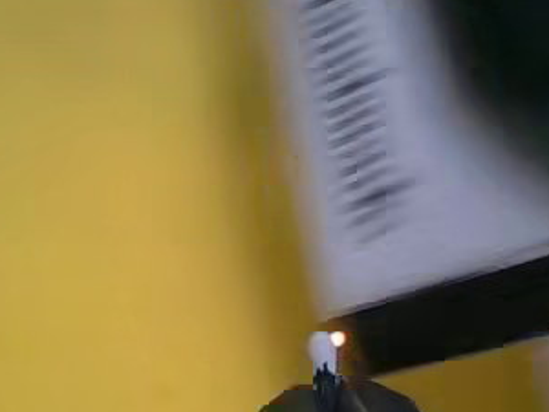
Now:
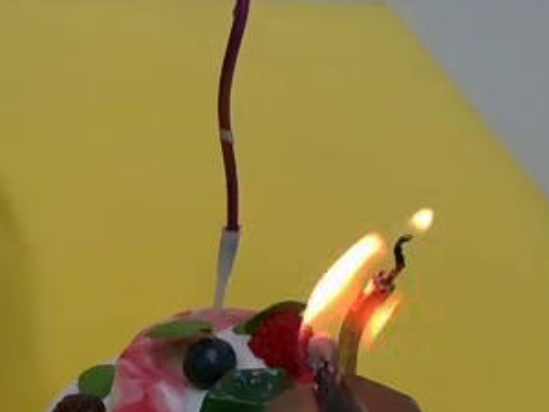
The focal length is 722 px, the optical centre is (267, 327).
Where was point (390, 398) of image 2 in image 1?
on the gripper
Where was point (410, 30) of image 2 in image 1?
out of view
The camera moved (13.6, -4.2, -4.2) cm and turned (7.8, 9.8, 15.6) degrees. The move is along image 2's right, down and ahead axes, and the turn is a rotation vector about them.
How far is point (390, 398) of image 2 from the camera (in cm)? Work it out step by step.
Same point in image 1: it moves with the camera, so can't triangulate
Depth ≈ 8.6 cm
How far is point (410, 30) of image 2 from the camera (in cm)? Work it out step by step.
Same point in image 1: out of view, so can't triangulate
Depth ≈ 54.7 cm
